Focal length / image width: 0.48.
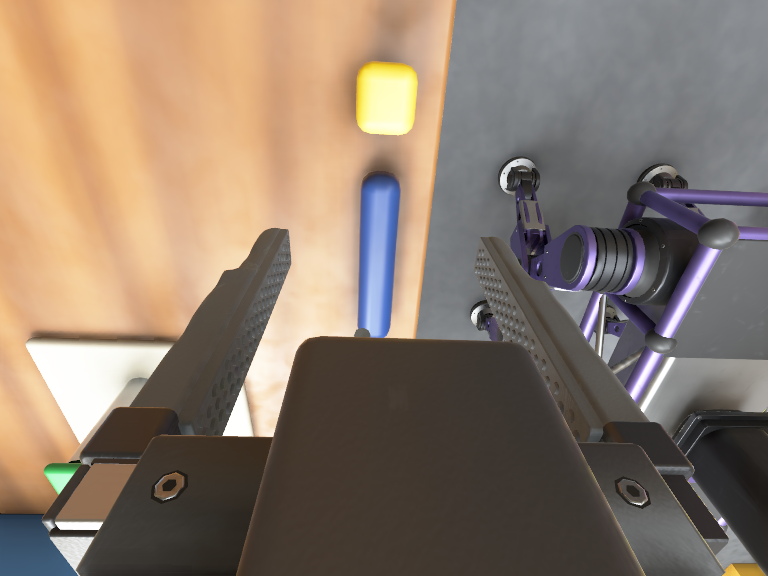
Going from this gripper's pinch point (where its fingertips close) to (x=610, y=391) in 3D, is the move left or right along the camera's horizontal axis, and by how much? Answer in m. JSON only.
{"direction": "right", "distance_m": 0.052}

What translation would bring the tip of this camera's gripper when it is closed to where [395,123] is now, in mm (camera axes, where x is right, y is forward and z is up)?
(4, -14, 49)

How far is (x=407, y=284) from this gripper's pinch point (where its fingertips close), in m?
0.065

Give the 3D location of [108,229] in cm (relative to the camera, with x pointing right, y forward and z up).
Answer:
(-14.9, 20.8, 3.2)

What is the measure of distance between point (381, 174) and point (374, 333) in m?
0.091

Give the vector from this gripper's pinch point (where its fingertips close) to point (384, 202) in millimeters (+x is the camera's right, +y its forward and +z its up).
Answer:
(0, 17, 25)

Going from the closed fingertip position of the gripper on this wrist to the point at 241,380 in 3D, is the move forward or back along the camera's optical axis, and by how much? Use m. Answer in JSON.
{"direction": "back", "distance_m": 0.064}

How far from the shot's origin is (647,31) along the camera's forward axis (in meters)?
0.798

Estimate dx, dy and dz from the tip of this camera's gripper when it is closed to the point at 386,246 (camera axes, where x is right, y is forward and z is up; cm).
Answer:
(0.1, 2.9, 0.5)

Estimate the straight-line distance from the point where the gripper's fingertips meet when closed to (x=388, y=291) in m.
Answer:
0.049

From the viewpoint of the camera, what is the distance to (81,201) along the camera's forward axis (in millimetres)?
199

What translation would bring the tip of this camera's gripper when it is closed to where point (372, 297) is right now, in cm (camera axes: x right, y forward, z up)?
(-0.7, 4.5, -2.2)

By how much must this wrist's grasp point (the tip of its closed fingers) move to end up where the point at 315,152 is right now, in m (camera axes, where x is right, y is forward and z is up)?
(-0.034, 0.021, 0.050)

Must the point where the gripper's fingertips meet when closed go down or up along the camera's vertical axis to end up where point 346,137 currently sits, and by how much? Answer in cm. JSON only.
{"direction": "up", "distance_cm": 5.6}

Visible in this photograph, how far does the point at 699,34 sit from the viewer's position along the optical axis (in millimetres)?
803

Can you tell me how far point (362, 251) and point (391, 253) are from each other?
15mm

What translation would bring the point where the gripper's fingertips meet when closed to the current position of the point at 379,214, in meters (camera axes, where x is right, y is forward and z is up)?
(-0.002, 0.020, 0.019)

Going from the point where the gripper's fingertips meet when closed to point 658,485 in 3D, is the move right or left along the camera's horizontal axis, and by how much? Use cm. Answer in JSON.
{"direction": "right", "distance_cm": 4.1}

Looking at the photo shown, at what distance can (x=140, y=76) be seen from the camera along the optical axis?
171 millimetres
